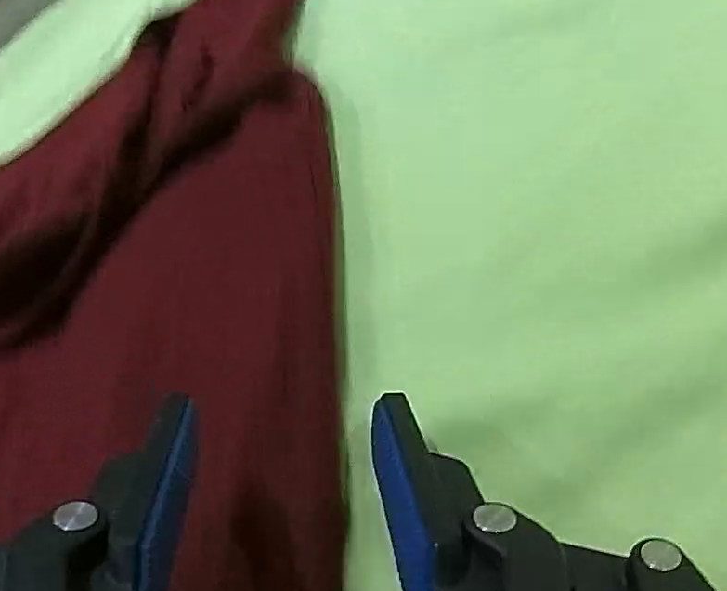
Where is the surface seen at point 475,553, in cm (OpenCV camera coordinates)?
(1.8, 3.8, 7.8)

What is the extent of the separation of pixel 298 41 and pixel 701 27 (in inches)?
7.82

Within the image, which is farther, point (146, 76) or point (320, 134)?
point (146, 76)

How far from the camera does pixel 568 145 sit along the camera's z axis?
14.9 centimetres

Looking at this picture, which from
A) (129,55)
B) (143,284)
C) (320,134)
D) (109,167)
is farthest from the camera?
(129,55)

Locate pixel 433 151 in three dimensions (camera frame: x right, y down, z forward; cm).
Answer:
(2.3, -4.6, 17.9)

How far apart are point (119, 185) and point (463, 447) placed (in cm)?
23.2

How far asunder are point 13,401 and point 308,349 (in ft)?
0.723

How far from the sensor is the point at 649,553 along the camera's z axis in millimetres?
73

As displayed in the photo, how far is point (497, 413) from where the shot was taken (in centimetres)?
12.5

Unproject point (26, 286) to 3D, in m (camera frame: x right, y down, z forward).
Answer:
(-0.195, -0.003, 0.291)

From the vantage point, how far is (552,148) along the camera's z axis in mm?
152

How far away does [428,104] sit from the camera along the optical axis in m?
0.190

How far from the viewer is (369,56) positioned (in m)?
0.229

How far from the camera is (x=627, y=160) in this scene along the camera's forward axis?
0.136 metres

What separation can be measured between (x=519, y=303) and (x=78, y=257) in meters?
0.238

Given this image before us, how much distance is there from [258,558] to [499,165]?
0.125 metres

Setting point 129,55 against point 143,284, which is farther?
point 129,55

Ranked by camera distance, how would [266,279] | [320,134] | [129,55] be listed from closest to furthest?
[266,279] → [320,134] → [129,55]

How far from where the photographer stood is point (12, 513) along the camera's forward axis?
0.231 metres

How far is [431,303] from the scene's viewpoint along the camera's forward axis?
0.151m

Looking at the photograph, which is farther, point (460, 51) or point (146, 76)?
point (146, 76)

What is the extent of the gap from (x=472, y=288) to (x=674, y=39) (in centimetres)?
10.1
